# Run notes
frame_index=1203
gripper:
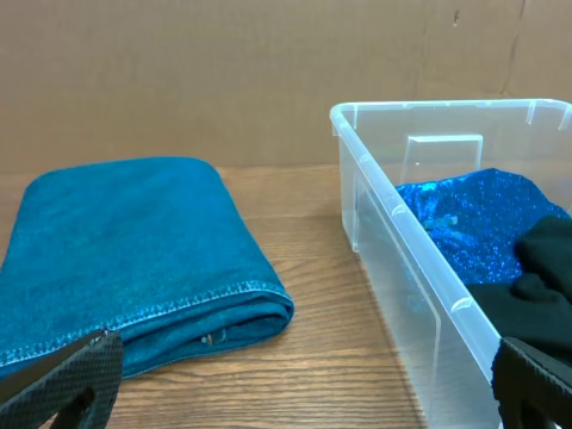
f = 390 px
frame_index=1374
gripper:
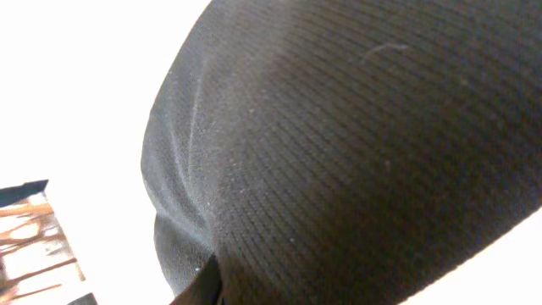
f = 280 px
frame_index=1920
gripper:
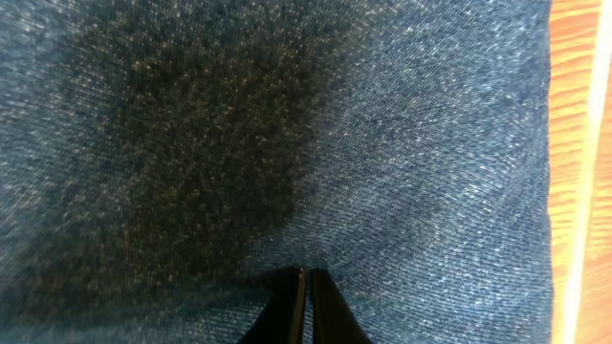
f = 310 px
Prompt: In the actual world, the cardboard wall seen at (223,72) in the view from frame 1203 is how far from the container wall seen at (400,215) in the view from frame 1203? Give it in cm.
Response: About 41.4 centimetres.

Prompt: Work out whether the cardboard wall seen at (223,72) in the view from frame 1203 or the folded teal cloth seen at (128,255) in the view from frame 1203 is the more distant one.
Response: The cardboard wall, by depth.

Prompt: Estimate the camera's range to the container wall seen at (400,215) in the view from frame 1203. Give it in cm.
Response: It's roughly 22.2 centimetres from the lens.

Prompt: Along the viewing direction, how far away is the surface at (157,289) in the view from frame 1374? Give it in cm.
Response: The depth is 27.9 centimetres.

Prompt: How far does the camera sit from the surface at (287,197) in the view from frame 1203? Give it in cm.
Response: Depth: 52.3 centimetres.

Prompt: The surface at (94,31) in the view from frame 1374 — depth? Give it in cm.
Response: Close to 26.6 centimetres.

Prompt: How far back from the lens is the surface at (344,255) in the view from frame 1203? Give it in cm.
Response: Roughly 40.5 centimetres from the viewpoint.

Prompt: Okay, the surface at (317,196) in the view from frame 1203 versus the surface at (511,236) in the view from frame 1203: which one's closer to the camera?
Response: The surface at (511,236) in the view from frame 1203.

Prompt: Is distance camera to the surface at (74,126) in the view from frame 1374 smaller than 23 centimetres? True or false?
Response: False

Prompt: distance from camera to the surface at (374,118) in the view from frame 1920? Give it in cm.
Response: 9.7 centimetres or so.

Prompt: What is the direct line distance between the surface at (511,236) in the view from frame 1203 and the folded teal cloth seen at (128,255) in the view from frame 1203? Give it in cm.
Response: ~33.1 centimetres

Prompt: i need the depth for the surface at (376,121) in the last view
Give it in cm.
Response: 9.7 centimetres or so.

